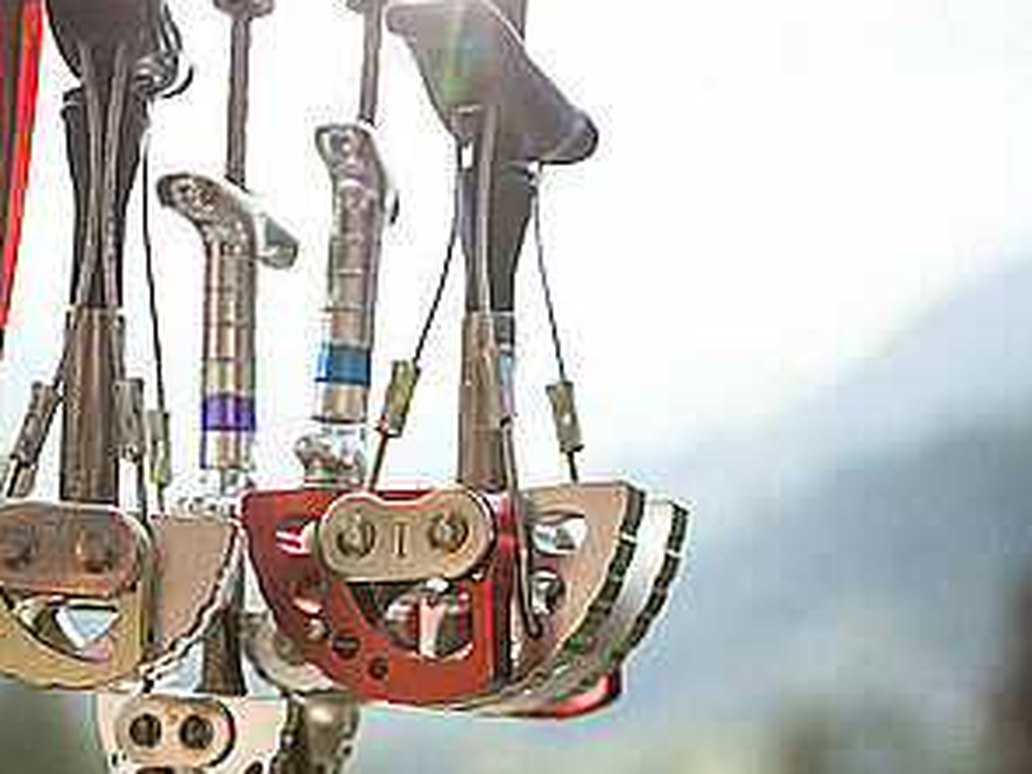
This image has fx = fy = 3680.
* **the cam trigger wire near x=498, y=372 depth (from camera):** 24.6 inches.
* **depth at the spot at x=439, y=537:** 23.6 inches.
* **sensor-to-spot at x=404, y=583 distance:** 24.0 inches.
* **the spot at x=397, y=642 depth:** 24.2 inches.
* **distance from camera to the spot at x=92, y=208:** 25.1 inches.
